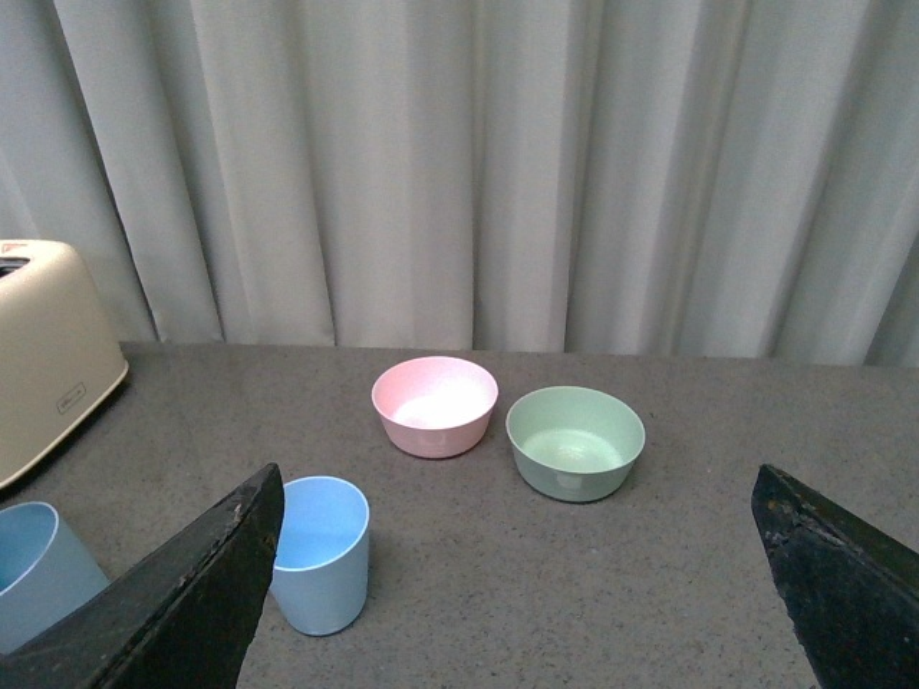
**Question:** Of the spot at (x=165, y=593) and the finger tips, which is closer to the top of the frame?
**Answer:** The finger tips are nearer the top of the frame than the spot at (x=165, y=593).

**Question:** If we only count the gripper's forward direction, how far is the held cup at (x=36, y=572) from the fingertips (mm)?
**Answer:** Looks like 136 millimeters.

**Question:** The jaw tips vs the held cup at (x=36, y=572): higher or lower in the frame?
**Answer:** In the frame, the jaw tips appear higher than the held cup at (x=36, y=572).

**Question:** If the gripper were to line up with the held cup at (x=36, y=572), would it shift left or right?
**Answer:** For the held cup at (x=36, y=572), it's left.

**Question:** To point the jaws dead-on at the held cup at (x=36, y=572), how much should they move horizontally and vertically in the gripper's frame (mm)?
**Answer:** It's 246 millimeters to the left and 196 millimeters down in the gripper's frame.

